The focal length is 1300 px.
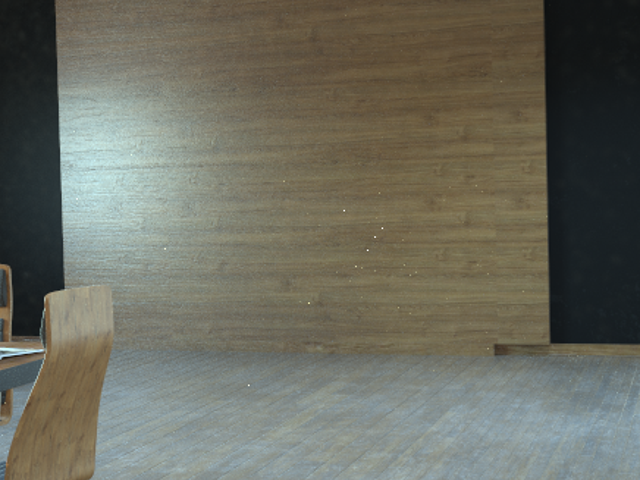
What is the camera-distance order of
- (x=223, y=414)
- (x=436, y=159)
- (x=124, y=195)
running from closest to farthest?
(x=223, y=414), (x=436, y=159), (x=124, y=195)

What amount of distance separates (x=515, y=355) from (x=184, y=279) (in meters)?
3.01

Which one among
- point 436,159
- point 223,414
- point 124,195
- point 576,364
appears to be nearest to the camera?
point 223,414

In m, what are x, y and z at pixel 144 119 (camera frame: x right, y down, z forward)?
(-1.60, -1.10, 11.78)

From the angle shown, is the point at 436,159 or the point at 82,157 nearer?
the point at 436,159

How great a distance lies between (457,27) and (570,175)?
5.06 ft

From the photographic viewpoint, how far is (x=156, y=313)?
38.8ft

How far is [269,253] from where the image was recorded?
1151 cm

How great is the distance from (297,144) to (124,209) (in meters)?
1.76

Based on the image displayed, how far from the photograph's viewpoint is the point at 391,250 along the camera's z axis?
11.2 metres

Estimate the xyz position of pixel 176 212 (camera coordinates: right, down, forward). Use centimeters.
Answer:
(-130, -25, 1173)

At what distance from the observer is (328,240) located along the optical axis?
37.3 feet

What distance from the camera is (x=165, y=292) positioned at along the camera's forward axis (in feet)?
38.7

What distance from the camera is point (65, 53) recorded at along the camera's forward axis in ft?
39.2

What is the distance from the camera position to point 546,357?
10880mm

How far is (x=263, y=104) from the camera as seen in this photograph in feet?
37.6

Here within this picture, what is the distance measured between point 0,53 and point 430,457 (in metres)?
7.05

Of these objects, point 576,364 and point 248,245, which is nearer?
point 576,364

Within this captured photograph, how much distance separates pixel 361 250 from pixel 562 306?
174cm

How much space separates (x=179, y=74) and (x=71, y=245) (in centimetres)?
192

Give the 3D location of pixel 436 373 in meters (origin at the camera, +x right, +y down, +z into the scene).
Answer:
(0.88, 1.02, 10.06)

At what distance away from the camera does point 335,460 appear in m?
6.92

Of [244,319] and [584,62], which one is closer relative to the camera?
[584,62]
